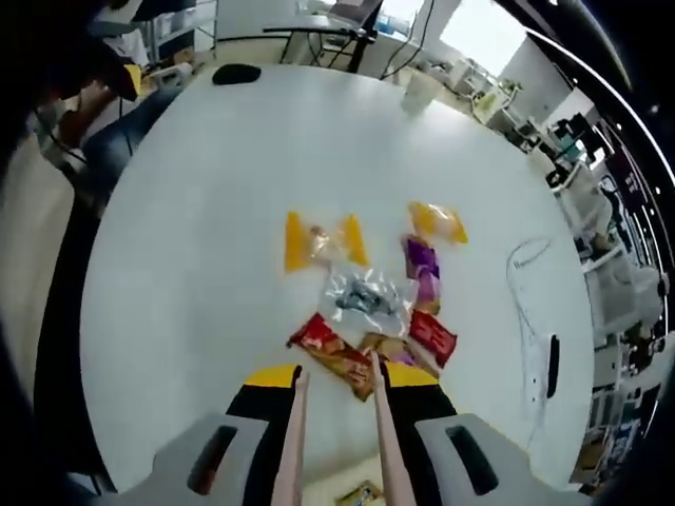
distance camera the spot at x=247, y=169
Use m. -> 0.223 meters
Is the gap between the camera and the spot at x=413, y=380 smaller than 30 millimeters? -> no
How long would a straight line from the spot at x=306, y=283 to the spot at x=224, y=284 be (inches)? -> 2.9 inches
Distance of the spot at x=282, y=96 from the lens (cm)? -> 29.7 centimeters
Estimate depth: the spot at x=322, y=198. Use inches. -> 9.1 inches
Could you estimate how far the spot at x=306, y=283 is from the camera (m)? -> 0.194 meters
